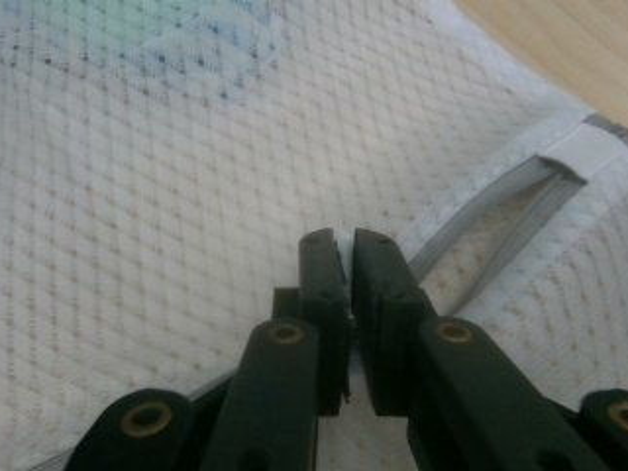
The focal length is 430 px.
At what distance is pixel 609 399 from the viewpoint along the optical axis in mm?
59

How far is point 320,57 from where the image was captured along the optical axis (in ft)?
0.481

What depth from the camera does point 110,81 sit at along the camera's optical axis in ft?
0.476

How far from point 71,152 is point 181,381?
89mm

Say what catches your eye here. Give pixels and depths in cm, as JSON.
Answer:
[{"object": "zipper", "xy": [495, 201], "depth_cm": 11.0}, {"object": "garment", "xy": [132, 30], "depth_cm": 14.5}]

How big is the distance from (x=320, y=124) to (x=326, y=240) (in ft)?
0.197

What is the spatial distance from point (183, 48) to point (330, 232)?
0.090m

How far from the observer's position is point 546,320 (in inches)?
3.85

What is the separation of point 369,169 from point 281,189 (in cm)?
2.9

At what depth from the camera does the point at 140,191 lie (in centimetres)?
13.5

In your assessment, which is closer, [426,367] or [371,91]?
[426,367]

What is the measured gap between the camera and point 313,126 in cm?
14.2

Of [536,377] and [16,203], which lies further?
[16,203]

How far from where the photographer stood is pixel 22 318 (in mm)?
125

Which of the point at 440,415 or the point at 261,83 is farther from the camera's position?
the point at 261,83

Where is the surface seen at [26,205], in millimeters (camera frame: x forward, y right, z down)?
(135, -93, -10)

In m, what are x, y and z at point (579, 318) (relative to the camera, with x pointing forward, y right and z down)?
(0.098, 0.061, 0.019)

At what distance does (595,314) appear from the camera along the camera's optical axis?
99 millimetres
